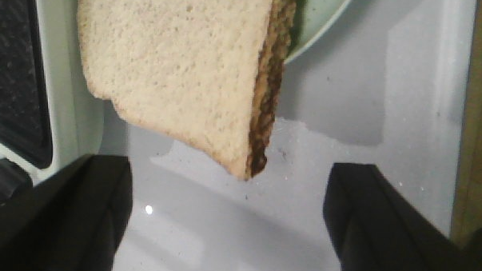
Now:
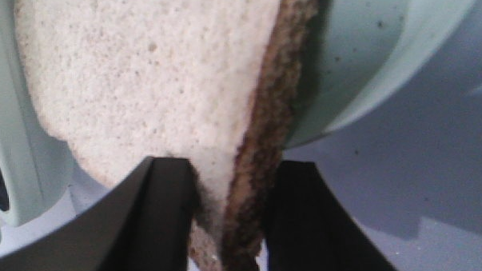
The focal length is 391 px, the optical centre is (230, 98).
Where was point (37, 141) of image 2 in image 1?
[80, 102]
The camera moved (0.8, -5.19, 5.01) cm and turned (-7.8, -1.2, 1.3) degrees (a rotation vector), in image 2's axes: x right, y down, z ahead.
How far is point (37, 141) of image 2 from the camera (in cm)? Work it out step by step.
Same point in image 1: (80, 102)
Lens distortion: small
With the camera's turn undone = (80, 102) rotated by (7.8, 1.2, -1.3) degrees = (88, 52)
Disparity in y = 52 - 141 = -89 px
Pixels from centre = 52 - 98 = -46 px
Depth = (focal length * move down - pixels from centre * move ahead) / disparity = (391 * (-5.19) - (-46) * 5.01) / (-89) = (-2029.29 - (-230.46)) / (-89) = -1798.83 / (-89) = 20.2 cm
